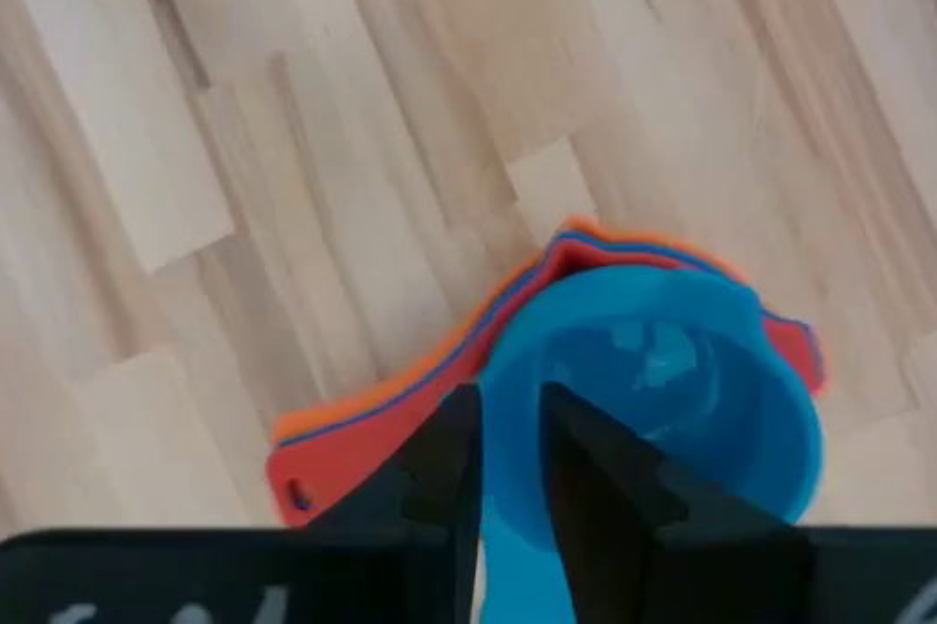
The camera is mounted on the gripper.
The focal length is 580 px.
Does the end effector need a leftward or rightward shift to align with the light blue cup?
Right.
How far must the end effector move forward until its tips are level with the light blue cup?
About 1.3 inches.
